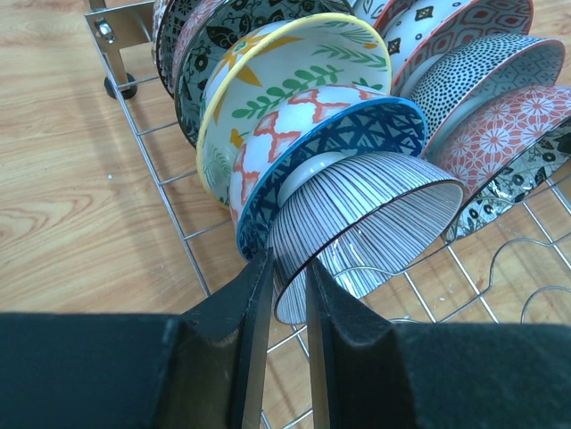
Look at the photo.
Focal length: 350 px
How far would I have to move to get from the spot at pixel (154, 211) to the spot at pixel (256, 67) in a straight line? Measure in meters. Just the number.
0.125

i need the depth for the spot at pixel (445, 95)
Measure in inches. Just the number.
7.4

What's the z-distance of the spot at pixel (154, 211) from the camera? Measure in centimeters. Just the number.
25.1

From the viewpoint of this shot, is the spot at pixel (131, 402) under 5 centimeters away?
yes

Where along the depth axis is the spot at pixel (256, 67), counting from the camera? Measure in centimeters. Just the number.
19.6

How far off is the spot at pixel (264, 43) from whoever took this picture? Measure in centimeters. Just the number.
13.7

